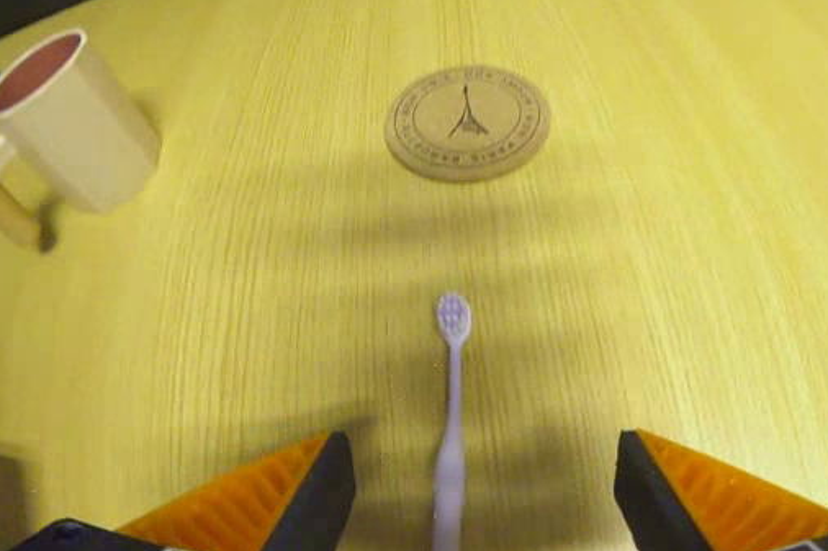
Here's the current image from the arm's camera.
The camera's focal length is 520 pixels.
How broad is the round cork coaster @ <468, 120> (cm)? 8.9 cm or so.
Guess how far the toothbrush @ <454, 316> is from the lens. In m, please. Somewhere near 0.217 m.
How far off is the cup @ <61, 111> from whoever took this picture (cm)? That's 20.9 cm.
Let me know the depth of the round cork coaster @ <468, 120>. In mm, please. The round cork coaster @ <468, 120> sits about 281 mm away.
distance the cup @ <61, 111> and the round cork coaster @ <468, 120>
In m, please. Around 0.223 m.
